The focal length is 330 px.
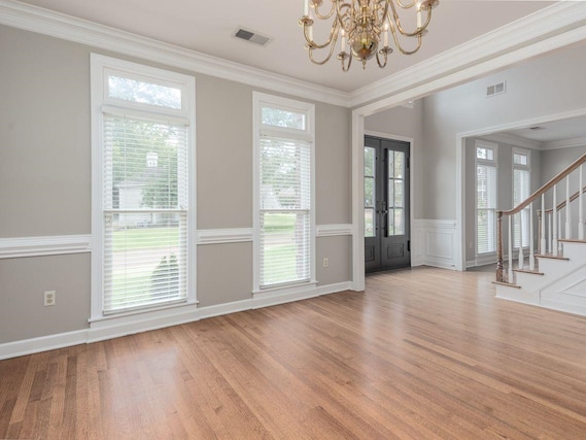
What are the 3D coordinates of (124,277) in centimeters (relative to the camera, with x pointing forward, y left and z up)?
(320, 164, -56)

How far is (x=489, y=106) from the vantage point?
5.84 m

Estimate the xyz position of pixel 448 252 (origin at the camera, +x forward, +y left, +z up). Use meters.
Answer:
(6.50, -3.10, -0.66)

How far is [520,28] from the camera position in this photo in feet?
9.53

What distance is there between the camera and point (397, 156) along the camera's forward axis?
6.52 meters

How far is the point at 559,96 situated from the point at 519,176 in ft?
10.7

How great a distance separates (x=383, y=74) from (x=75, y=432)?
14.4 feet

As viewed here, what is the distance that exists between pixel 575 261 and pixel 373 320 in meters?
2.45

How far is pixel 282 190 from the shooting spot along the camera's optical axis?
4.26 metres

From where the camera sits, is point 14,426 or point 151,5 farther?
point 151,5

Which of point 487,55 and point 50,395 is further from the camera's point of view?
point 487,55

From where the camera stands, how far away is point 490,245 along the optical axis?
7025mm

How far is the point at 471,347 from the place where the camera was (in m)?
2.82

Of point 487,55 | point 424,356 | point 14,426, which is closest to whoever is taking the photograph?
point 14,426

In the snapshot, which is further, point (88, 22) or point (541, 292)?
point (541, 292)

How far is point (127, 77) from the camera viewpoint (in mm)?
3236

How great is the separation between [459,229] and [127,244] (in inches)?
226

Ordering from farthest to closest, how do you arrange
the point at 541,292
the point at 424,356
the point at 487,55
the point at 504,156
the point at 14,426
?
the point at 504,156 > the point at 541,292 > the point at 487,55 > the point at 424,356 > the point at 14,426

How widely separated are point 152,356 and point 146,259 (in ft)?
3.23

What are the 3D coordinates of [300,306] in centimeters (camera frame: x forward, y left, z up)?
(411, -9, -109)

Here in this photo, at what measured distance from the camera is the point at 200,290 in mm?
3637

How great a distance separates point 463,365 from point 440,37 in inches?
117

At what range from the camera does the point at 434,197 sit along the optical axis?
22.1 ft
